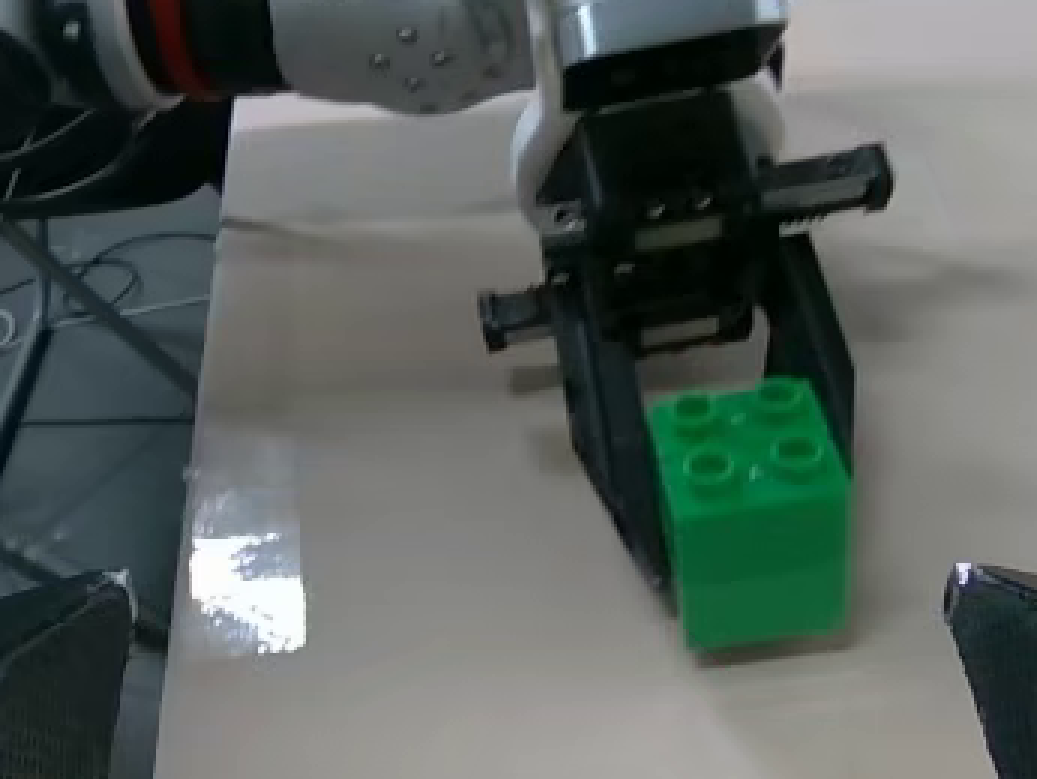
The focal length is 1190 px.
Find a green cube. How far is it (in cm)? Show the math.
Pixel: (753, 477)
Endpoints: (741, 391), (777, 641)
Size in pixels = √((777 − 741)² + (641 − 391)²) = 253 px
Actual size ≈ 4.9 cm
Distance from the camera = focal length × actual size / size in pixels = 1190 × 4.9 / 253 = 23.0 cm
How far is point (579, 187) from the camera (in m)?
0.263
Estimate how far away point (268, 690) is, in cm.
25.1
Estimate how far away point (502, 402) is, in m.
0.305
